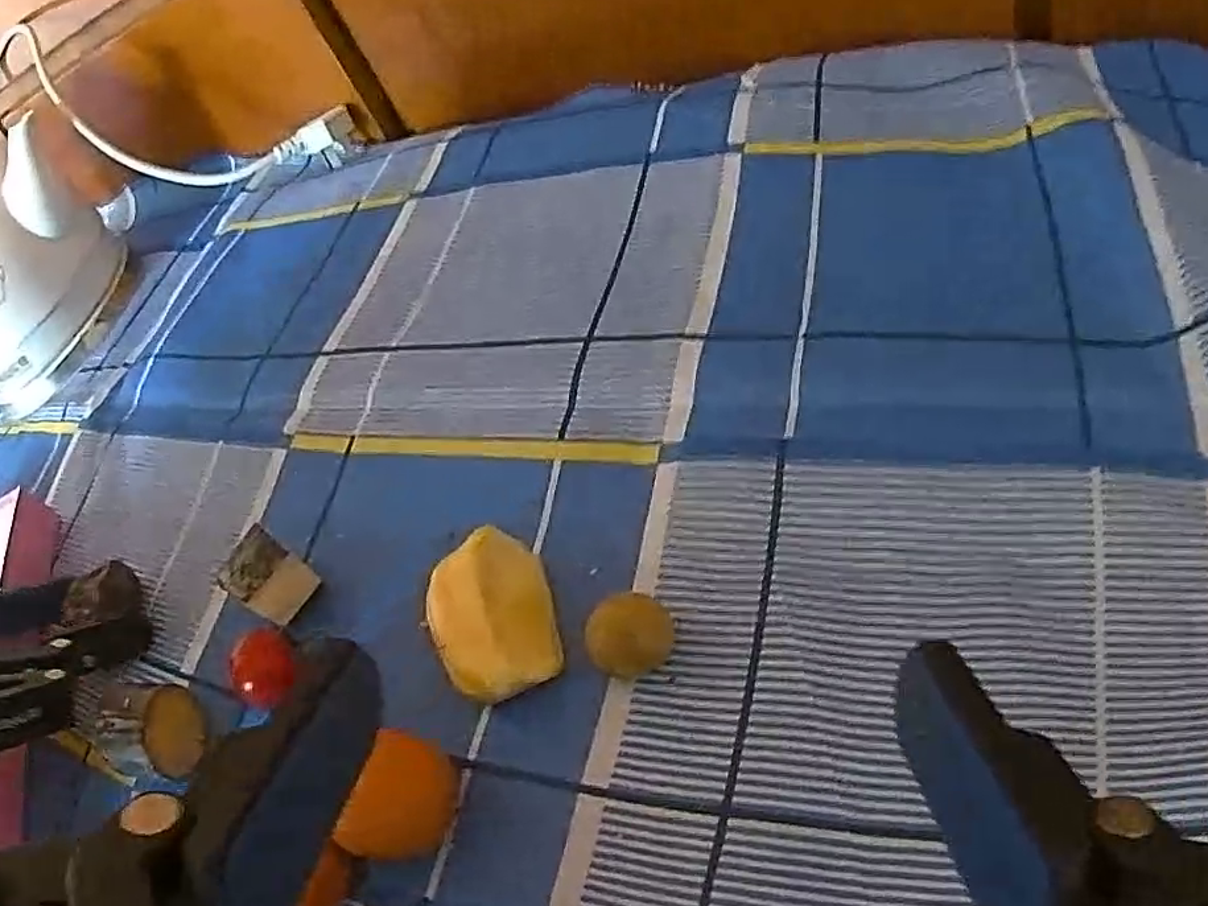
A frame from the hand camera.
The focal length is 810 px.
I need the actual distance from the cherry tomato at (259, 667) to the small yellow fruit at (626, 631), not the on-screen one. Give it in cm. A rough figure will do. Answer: 12 centimeters
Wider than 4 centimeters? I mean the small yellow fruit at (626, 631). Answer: nope
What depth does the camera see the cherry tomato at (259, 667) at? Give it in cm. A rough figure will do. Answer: 24 centimeters
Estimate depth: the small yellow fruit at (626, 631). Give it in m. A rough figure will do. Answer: 0.21 meters
